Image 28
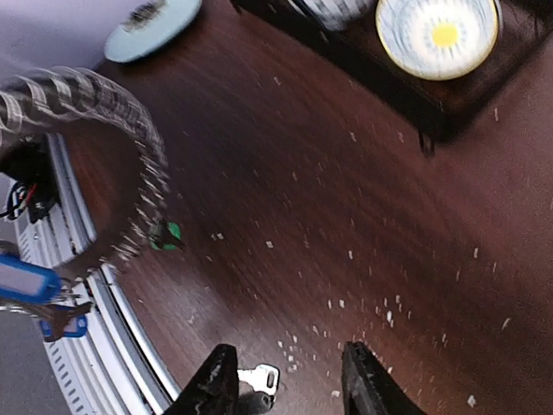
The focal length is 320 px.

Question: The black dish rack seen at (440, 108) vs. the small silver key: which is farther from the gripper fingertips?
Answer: The black dish rack

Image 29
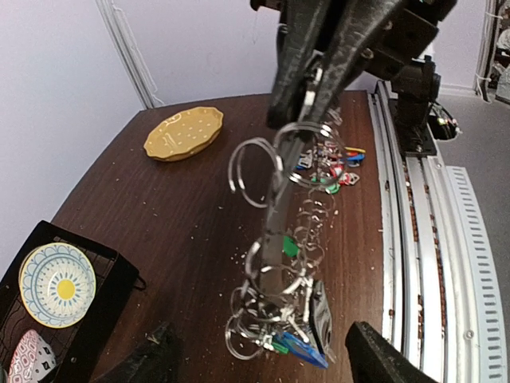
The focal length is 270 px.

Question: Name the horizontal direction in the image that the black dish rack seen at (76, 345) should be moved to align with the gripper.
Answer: Right

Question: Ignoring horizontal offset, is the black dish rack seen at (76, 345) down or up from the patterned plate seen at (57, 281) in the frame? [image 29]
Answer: Down

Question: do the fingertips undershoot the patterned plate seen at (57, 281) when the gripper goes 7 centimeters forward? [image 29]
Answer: Yes

